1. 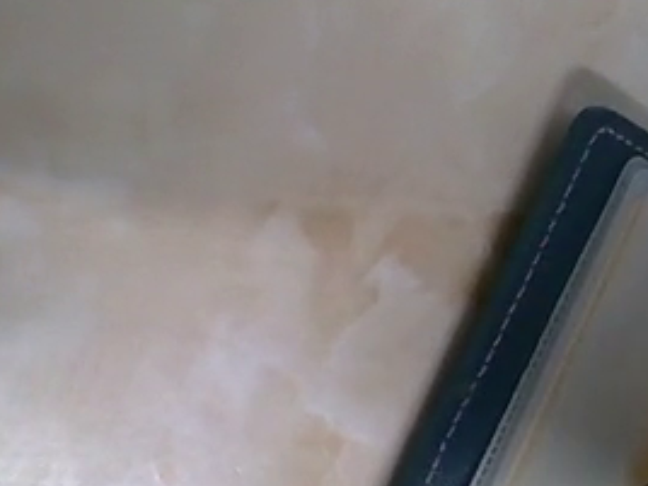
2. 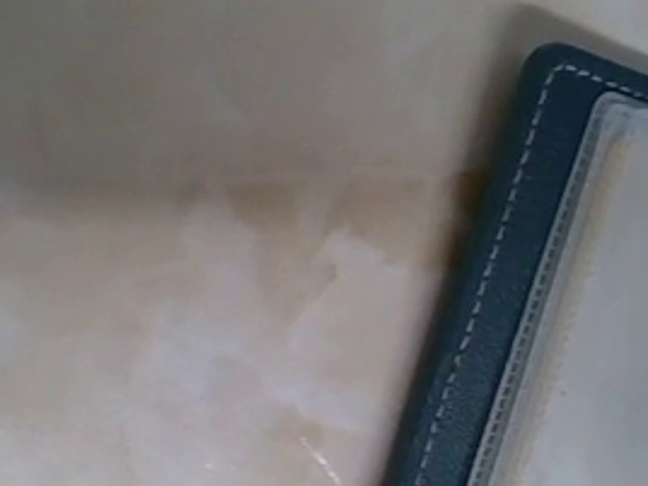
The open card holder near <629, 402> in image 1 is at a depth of 18.0 cm.
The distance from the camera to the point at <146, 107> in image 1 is 12.3 cm.
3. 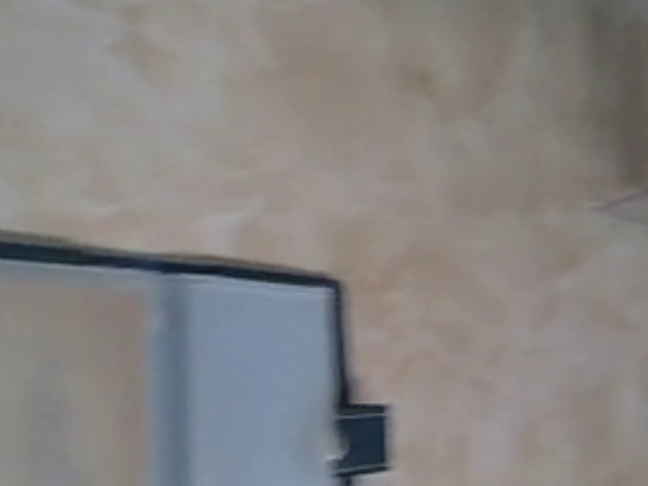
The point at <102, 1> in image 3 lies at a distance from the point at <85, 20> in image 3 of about 0.9 cm.
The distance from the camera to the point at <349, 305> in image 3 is 32.3 cm.
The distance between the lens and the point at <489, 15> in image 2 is 14.9 cm.
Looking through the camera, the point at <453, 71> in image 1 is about 14.9 cm away.
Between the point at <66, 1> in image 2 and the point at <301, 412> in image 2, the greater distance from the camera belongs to the point at <301, 412> in image 2.
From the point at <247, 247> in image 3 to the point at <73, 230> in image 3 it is 6.2 cm.
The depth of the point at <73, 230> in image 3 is 24.9 cm.
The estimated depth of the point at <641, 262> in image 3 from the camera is 48.3 cm.
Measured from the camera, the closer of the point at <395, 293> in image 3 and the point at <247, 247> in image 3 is the point at <247, 247> in image 3.
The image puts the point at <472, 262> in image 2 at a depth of 14.9 cm.
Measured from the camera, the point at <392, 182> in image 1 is 14.8 cm away.
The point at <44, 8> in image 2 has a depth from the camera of 12.0 cm.
